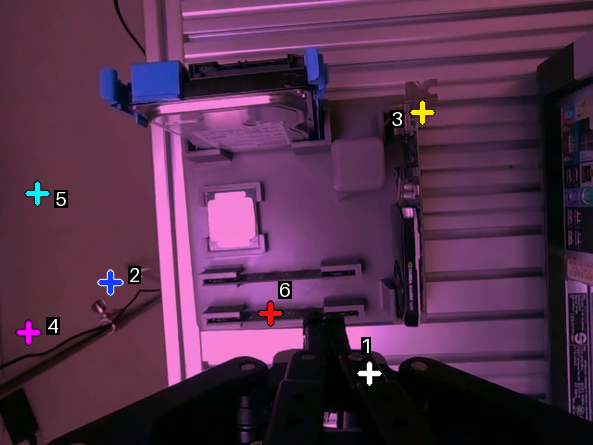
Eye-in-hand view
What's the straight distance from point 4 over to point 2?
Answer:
361 millimeters
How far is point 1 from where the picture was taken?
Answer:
102 millimeters
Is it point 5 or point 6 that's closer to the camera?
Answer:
point 6
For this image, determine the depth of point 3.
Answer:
336 millimeters
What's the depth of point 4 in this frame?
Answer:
1270 millimeters
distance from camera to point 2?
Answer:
1240 millimeters
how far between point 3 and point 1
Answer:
293 millimeters
